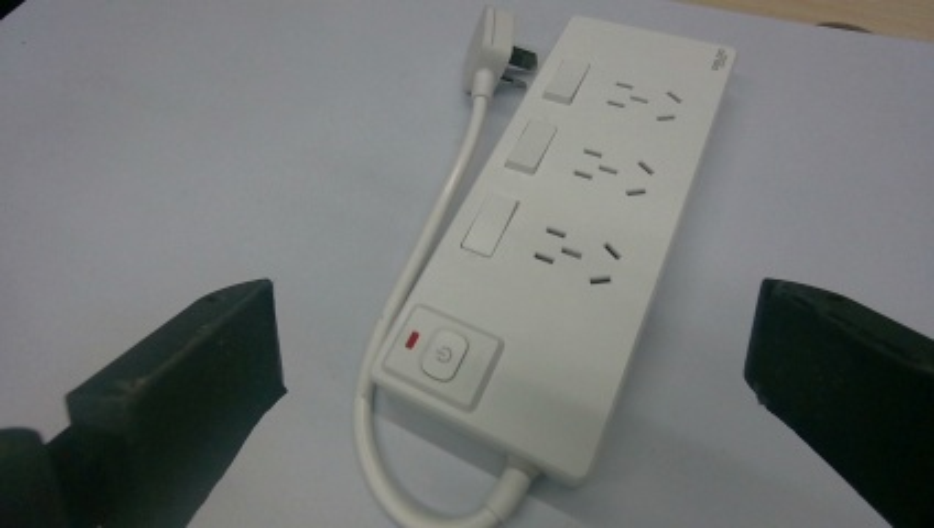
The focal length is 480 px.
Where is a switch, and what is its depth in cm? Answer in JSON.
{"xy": [562, 86], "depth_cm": 22.7}
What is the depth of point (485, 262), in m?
0.19
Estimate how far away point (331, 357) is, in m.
0.21
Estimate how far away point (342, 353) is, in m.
0.21
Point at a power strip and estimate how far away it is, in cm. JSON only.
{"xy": [509, 344], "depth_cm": 17.5}
